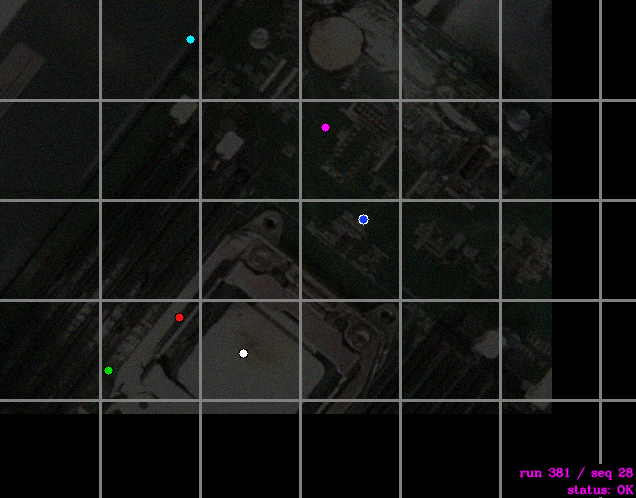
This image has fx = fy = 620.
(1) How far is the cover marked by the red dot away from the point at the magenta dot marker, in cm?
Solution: 9.0 centimetres
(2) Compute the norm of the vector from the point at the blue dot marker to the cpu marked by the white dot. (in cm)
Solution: 6.7 centimetres
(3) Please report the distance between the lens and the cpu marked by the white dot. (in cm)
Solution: 22.6 centimetres
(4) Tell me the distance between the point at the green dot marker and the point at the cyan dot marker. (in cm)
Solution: 12.8 centimetres
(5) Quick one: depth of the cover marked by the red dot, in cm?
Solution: 23.1 centimetres
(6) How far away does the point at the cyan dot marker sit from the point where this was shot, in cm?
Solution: 22.6 centimetres
